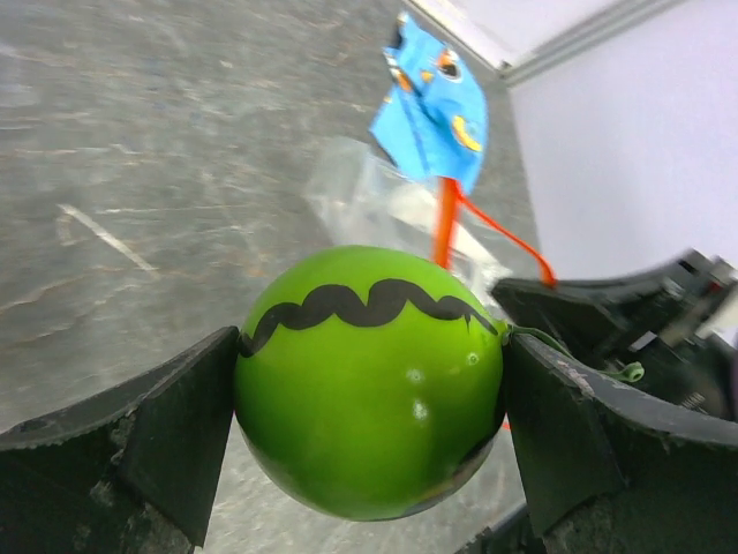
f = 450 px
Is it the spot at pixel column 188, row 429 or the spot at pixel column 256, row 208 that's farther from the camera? spot at pixel column 256, row 208
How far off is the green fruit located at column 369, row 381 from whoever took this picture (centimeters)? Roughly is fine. 10
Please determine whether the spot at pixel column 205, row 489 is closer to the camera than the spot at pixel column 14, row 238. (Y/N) Y.
